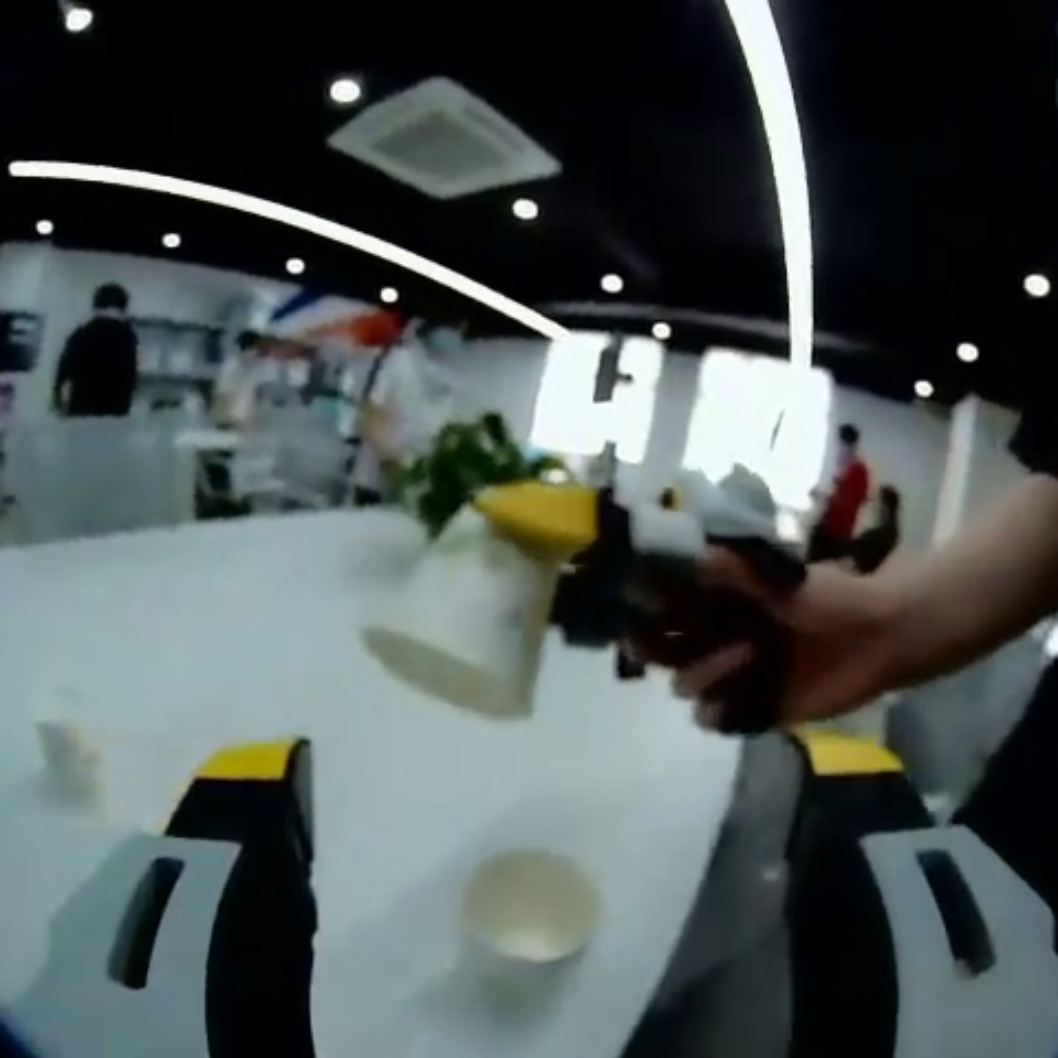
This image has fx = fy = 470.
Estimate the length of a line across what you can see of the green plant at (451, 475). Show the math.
True size ≈ 25.8 cm
Edge pixels: (401, 500), (516, 443)
Size in the image = sqrt((516 - 401)^2 + (500 - 443)^2) = 128 px
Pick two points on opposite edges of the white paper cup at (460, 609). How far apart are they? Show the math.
True size ≈ 6.2 cm
Edge pixels: (410, 576), (538, 662)
Size in the image = sqrt((538 - 410)^2 + (662 - 576)^2) = 154 px
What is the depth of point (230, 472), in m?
2.28
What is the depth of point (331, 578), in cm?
80.4
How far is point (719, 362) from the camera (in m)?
4.82
